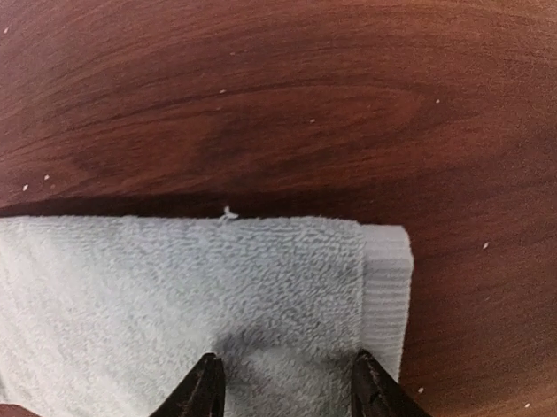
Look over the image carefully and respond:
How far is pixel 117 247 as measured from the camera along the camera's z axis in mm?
103

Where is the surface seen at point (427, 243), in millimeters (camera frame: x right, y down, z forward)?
(51, 12, 94)

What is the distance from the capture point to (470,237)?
0.301 ft

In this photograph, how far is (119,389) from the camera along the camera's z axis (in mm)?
103

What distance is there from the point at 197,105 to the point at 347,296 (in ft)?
0.29

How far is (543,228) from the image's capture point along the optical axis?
86 millimetres

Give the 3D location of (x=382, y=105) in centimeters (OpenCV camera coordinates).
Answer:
(3.7, -3.6, 9.8)

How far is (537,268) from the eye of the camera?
8.6cm

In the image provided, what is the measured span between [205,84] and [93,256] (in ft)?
0.27

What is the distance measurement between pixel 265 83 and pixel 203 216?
0.05 meters

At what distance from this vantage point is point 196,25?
110 millimetres

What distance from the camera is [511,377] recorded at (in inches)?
3.38

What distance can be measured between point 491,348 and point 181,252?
12.4 cm

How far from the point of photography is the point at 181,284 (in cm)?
9.9

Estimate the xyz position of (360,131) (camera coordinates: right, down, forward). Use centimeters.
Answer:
(2.8, -2.7, 9.9)

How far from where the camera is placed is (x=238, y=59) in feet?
0.35

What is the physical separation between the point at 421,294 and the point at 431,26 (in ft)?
0.34

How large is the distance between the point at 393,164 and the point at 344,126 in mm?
21
